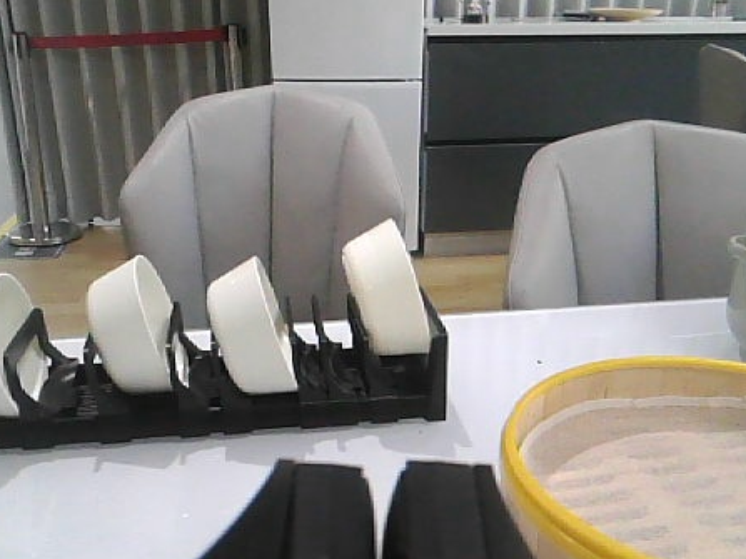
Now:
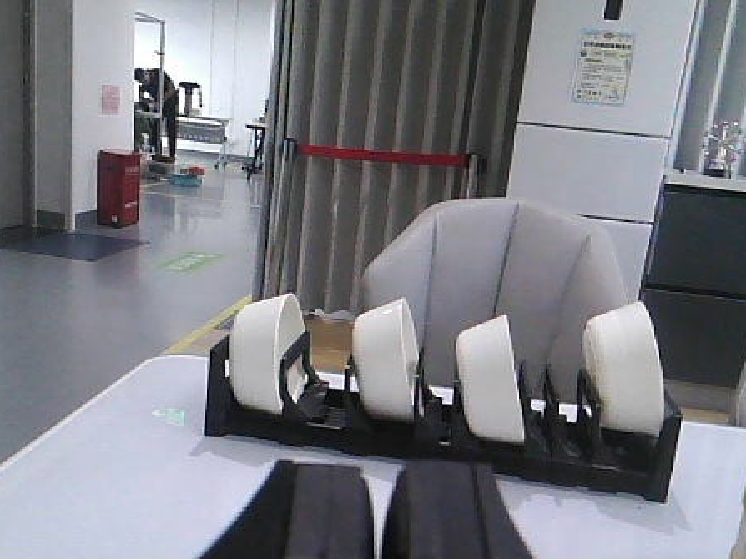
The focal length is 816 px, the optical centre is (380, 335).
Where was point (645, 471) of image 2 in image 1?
[421, 392]
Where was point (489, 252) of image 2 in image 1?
[254, 150]
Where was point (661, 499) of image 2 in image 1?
[441, 417]
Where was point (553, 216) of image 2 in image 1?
[312, 101]
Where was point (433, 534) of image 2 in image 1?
on the gripper
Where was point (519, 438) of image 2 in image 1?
[292, 385]
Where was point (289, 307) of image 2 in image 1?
[1, 292]
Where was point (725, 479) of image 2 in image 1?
[501, 376]
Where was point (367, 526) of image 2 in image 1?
on the gripper
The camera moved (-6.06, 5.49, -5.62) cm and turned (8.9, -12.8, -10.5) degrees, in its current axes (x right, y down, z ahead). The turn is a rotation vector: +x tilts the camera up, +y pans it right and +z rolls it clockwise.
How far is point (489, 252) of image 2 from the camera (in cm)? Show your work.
In image 1: (254, 150)
Lens distortion: small
Corrected for the turn = (254, 150) rotated by (-8.9, 12.8, 10.5) degrees = (461, 278)
Disparity in x = 461 - 489 = -28 px
Pixels from centre = 461 - 380 = 81 px
Depth = (focal length * move right - pixels from centre * move ahead) / disparity = (816 * (-6.06) - 81 * (-5.62)) / (-28) = (-4944.96 - (-455.22)) / (-28) = -4489.74 / (-28) = 160.3 cm
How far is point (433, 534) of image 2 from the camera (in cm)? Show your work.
In image 1: it moves with the camera, so can't triangulate
Estimated depth ≈ 9.4 cm
